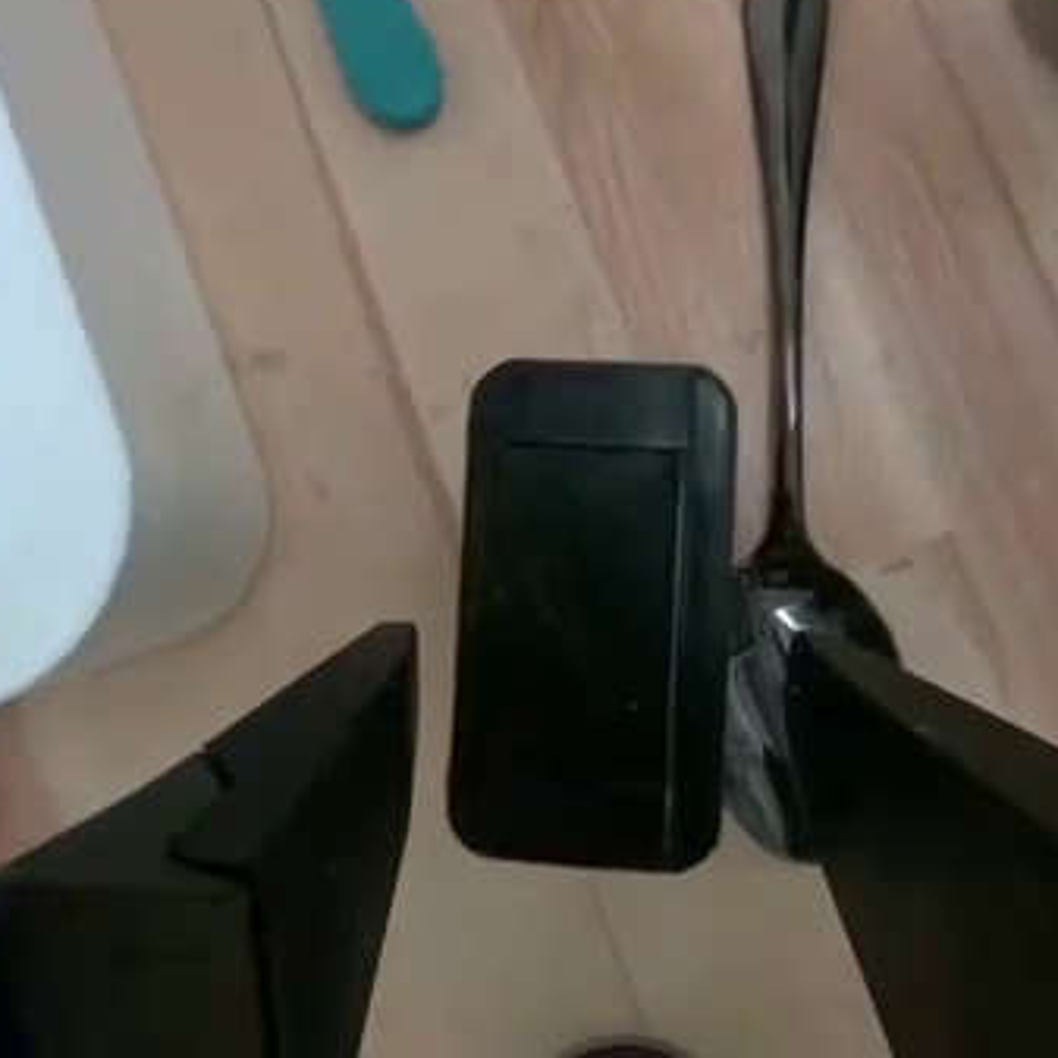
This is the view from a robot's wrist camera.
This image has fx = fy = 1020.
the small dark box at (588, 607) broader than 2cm yes
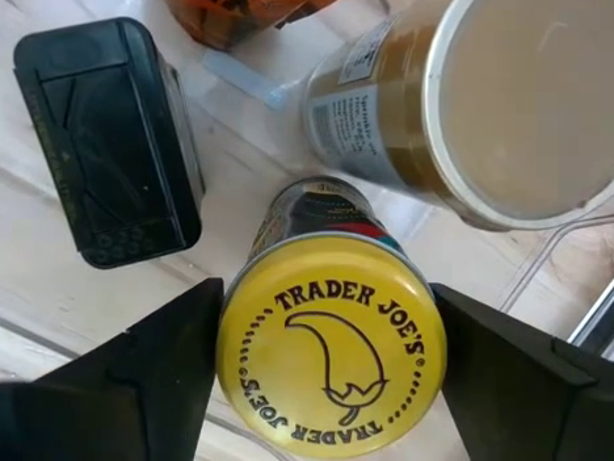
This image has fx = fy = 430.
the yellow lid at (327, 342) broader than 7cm no
